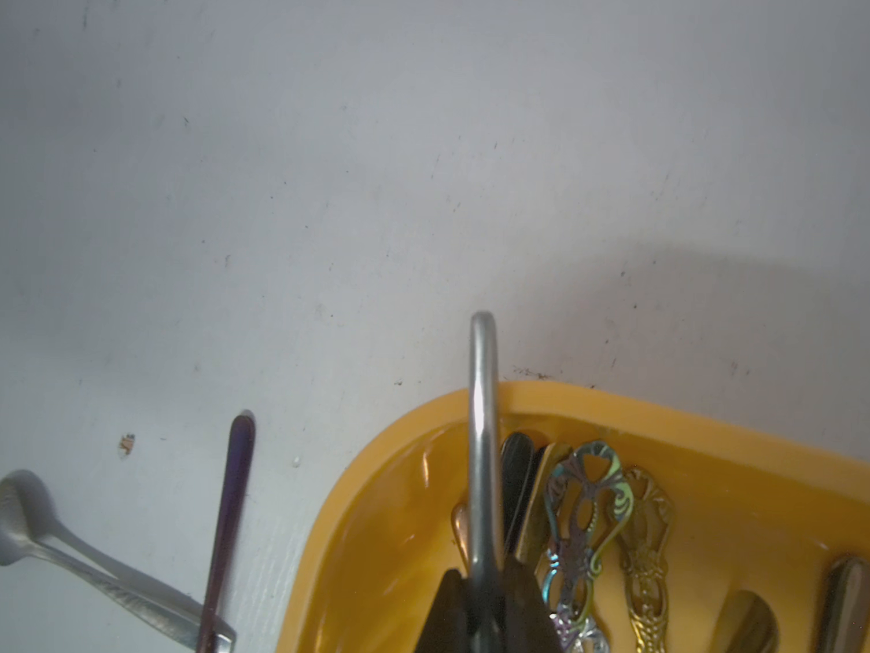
Left or right: where is the plain silver spoon near (12,542) relative to the jaws? Tell me briefly.
Should be left.
How far must the end effector move forward until its tips are level with the plain silver spoon near (12,542)? Report lengths in cm. Tell me briefly.
Still 7.3cm.
